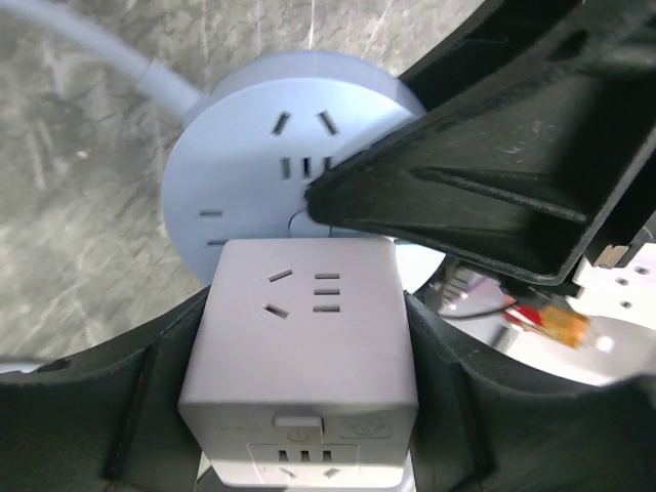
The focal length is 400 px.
Question: how far is it pixel <409, 21> to pixel <144, 450>
Answer in cm. Reply in plain English.
Answer: ~33.5 cm

Question: I need to know: is pixel <144, 450> nearer the camera than pixel <210, 180> is?
Answer: yes

Question: Next: depth of pixel <409, 21> minus depth of pixel <397, 410>. Answer in cm. Reply in plain English.
Answer: Roughly 22.0 cm.

Question: Pixel <45, 464> nearer to the lens than pixel <289, 91>?
Answer: yes

Question: Distance of pixel <335, 217> from the lens? Answer in cm. Reply in plain English.
Answer: The depth is 12.7 cm.

